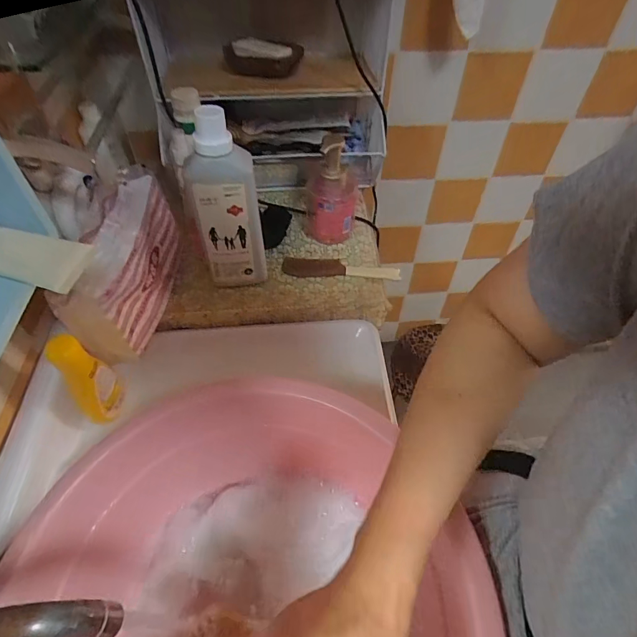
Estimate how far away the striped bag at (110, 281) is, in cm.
60.1
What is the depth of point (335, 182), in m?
0.654
